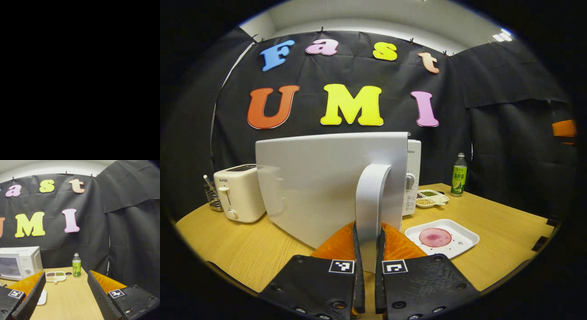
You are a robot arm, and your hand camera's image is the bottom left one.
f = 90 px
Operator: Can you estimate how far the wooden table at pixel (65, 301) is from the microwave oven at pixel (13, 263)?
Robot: ~63.3 centimetres.
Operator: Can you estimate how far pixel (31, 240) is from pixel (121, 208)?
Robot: ~95.5 centimetres.
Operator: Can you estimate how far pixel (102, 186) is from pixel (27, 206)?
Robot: ~95.8 centimetres.
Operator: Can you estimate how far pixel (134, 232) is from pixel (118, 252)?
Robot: ~28.9 centimetres.
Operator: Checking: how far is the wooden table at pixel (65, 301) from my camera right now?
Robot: ~31.4 centimetres.
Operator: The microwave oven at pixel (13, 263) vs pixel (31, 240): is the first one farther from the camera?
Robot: Nope.
